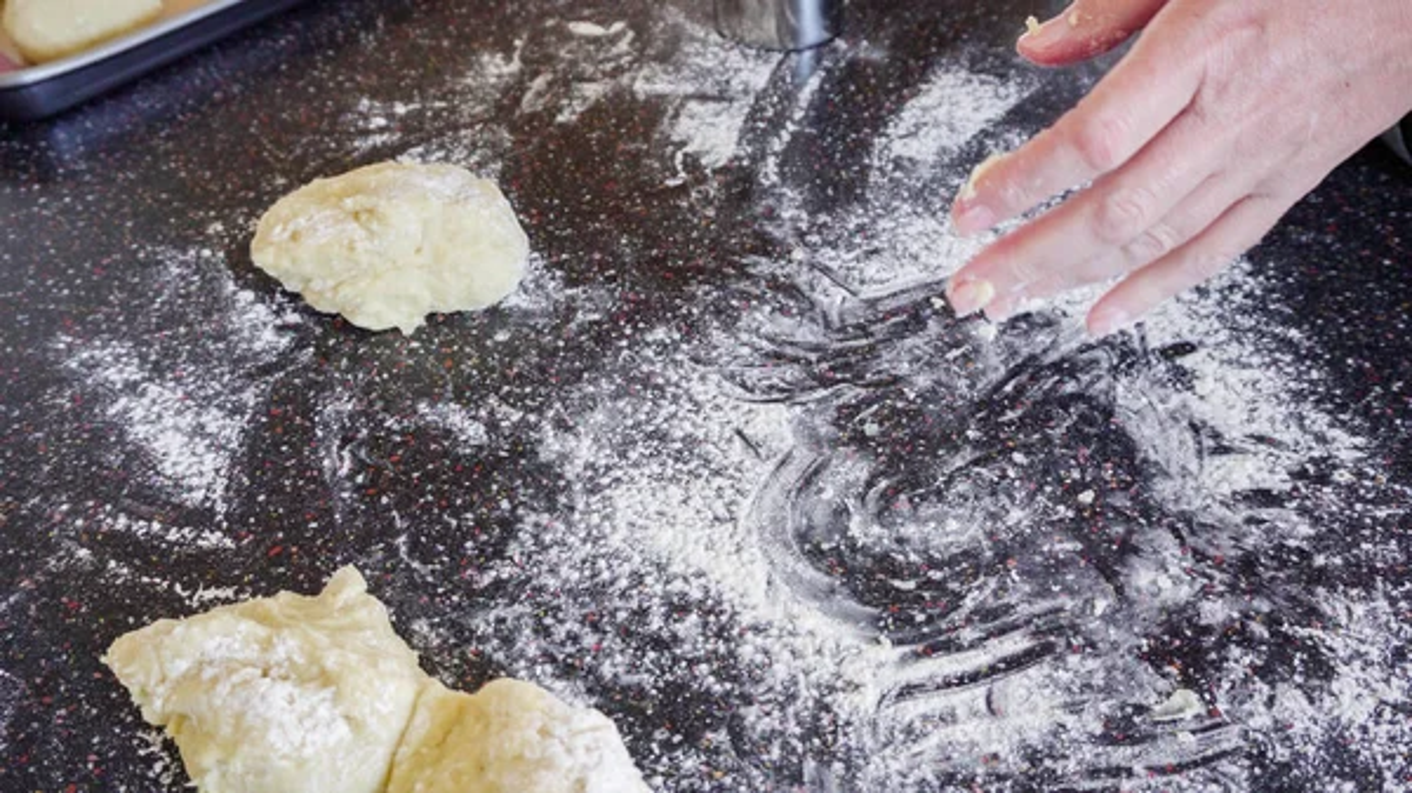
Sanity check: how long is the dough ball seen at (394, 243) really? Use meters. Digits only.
0.095
